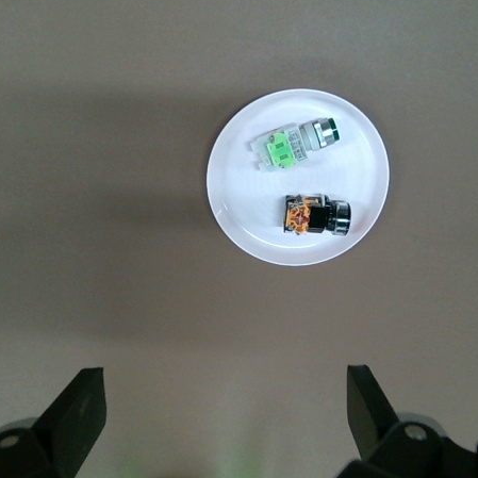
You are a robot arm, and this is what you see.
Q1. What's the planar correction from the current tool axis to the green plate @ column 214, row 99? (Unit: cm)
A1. Can't see any green plate

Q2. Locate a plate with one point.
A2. column 242, row 180

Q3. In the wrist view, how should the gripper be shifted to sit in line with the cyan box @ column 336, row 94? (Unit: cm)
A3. Not in view

